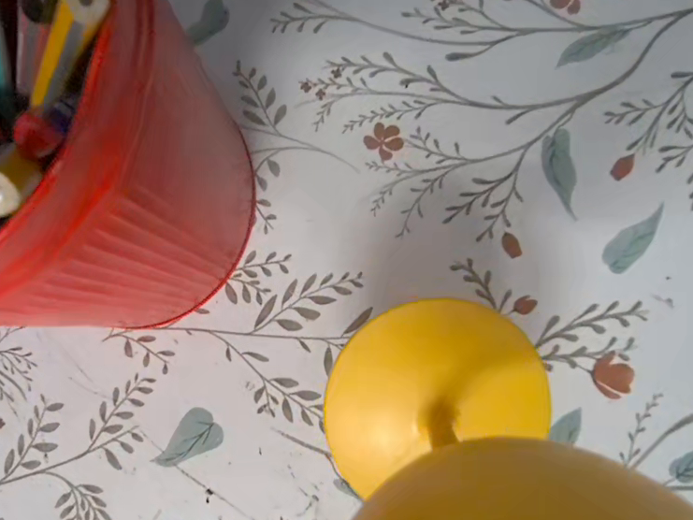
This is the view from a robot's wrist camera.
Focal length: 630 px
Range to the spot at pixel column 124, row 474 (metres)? 0.257 m.
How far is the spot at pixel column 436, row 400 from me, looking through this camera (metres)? I'd say 0.203 m.
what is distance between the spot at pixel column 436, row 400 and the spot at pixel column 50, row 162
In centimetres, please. Straight line: 13.3 cm.
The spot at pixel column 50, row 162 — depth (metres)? Somewhere near 0.121 m.
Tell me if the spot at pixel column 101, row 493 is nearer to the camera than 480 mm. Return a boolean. True
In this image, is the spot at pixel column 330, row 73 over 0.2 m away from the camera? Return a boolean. True
